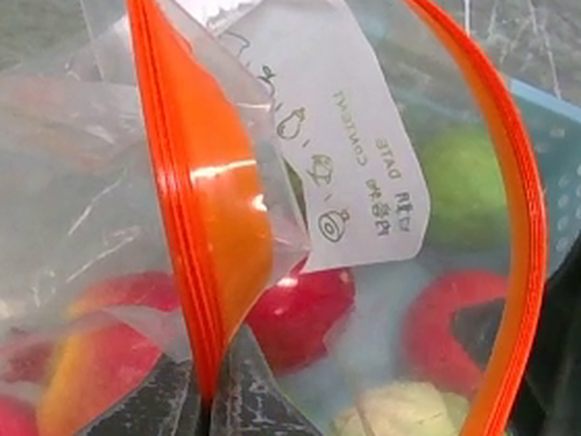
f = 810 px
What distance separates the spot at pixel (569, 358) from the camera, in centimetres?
That's 26.6 centimetres.
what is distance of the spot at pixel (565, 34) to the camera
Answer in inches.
About 24.9 inches.
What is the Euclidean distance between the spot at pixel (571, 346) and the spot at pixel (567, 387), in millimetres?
~15 millimetres
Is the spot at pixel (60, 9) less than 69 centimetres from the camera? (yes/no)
Yes.
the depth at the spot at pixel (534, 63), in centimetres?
I'd estimate 60.6 centimetres.
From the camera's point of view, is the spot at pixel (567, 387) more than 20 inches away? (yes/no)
No.
